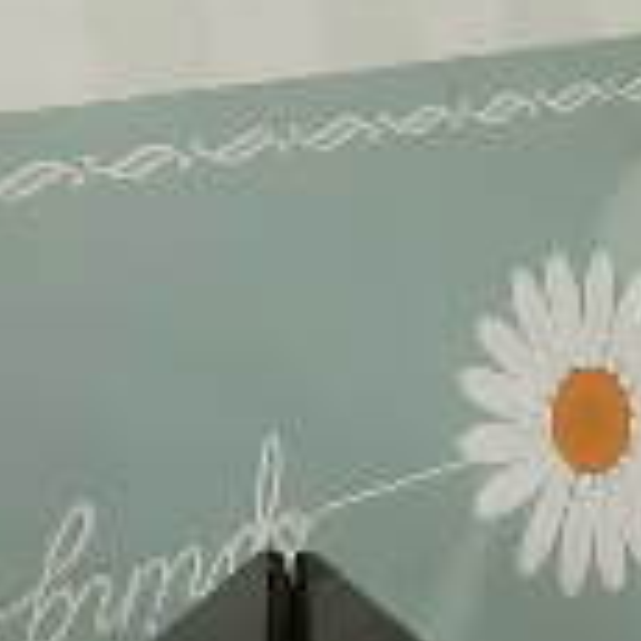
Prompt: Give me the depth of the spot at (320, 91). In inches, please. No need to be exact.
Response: 17 inches

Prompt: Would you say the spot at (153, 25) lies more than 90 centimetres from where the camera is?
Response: No

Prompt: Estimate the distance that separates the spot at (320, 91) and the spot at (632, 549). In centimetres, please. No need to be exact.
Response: 20 centimetres

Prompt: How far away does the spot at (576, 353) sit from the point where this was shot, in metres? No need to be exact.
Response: 0.48 metres

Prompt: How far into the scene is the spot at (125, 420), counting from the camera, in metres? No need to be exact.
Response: 0.38 metres

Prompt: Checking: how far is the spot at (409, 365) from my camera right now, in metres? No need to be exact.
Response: 0.44 metres

